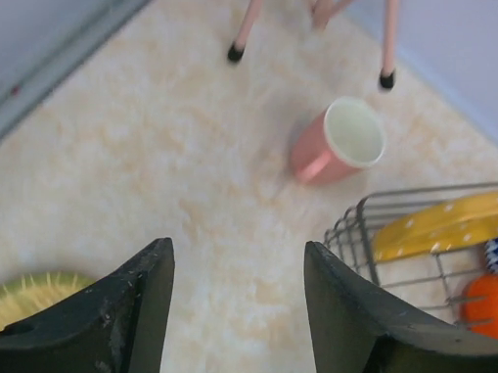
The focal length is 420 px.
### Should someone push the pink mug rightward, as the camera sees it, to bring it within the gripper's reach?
No

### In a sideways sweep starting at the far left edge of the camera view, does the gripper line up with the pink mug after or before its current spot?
After

